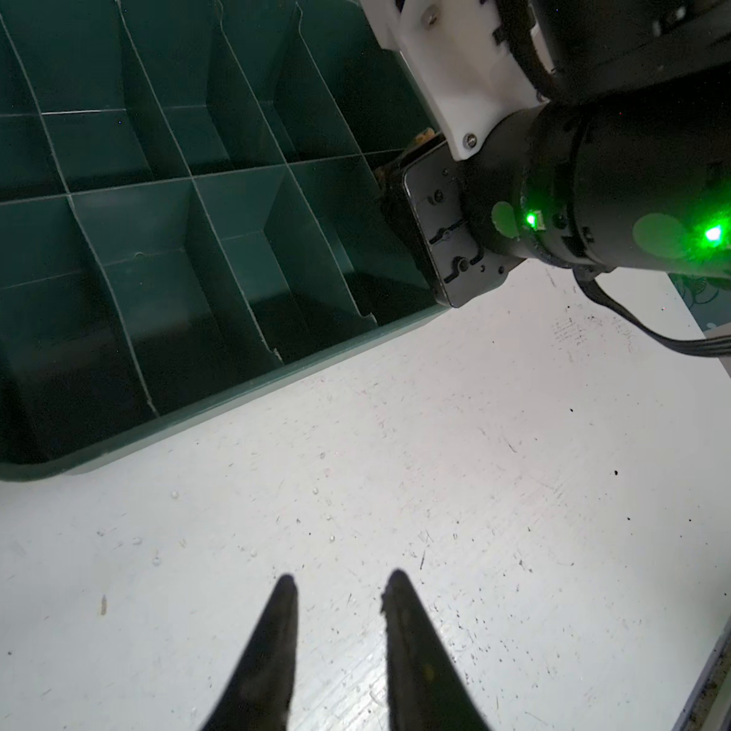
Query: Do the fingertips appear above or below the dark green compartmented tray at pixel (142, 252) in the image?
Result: below
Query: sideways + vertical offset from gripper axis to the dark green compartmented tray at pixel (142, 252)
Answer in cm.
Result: 12.2 cm to the left / 2.7 cm up
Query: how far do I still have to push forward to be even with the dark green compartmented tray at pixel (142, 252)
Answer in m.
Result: 0.200 m
